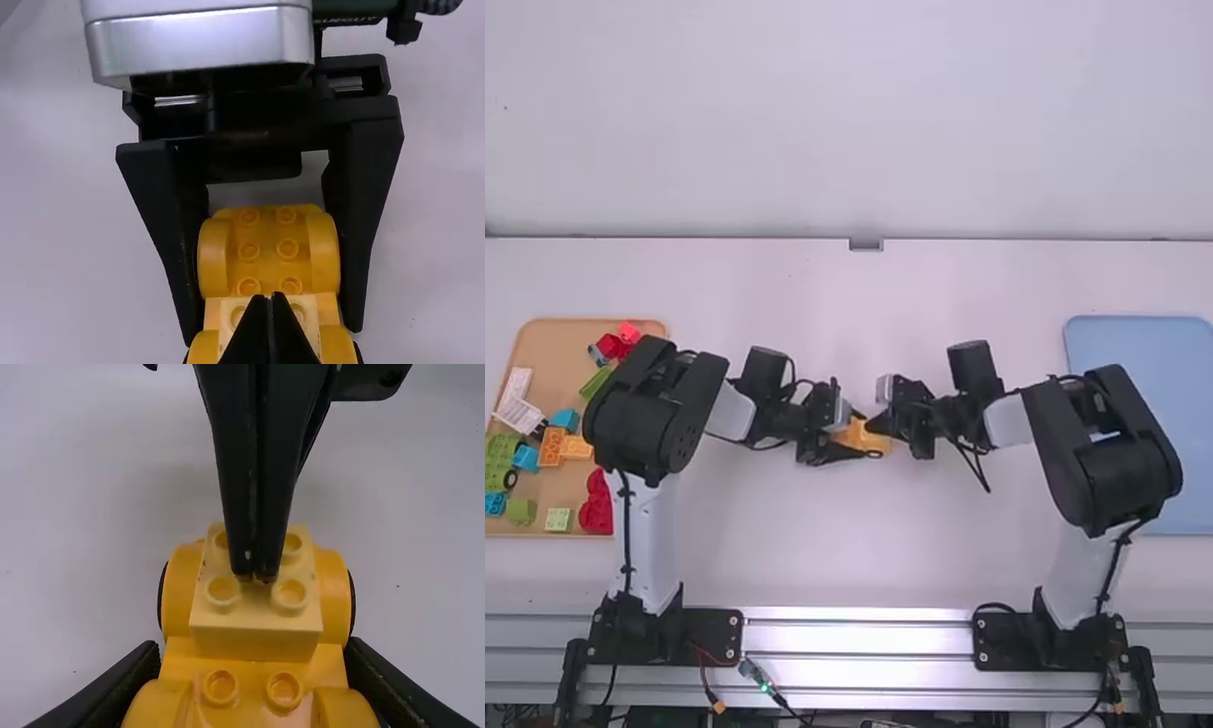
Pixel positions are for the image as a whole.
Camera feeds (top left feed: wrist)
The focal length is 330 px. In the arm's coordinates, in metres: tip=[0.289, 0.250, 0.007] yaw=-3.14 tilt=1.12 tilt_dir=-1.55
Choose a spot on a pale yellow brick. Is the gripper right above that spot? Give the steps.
Pale yellow brick: at (325, 305)
Spot straight below the gripper: (274, 350)
Error right in the image ≈ 0.020 m
Error up in the image ≈ 0.010 m
Image right, in the arm's axes = (cos(yaw), sin(yaw)) = (cos(-3.14), sin(-3.14)) = (-1.000, -0.002)
Image up, in the arm's axes = (-sin(yaw), cos(yaw)) = (0.002, -1.000)
Move = error right × image right + error up × image up = 0.020 × (-1.000, -0.002) + 0.010 × (0.002, -1.000) = (-0.020, -0.010) m
Target = tip + move = (0.289, 0.250) + (-0.020, -0.010) = (0.269, 0.240) m
Distance to move = √((-0.020)² + (-0.010)²) = 0.022 m
Lined up (within 0.02 m)? 0.022 ≥ 0.02, so no
